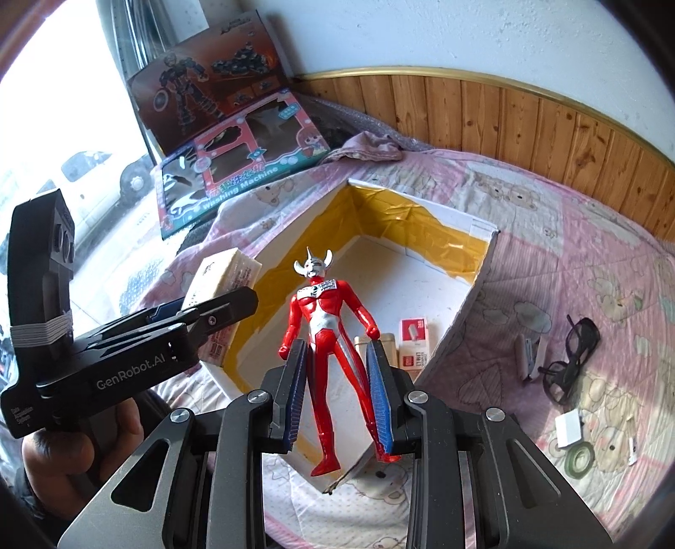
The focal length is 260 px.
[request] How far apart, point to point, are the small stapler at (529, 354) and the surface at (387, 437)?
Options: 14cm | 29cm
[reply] 29cm
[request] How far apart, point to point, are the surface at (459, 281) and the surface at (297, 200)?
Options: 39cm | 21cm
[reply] 39cm
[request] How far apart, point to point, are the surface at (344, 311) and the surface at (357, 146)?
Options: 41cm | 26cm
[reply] 41cm
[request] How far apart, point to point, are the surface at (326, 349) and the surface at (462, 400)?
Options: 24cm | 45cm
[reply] 24cm
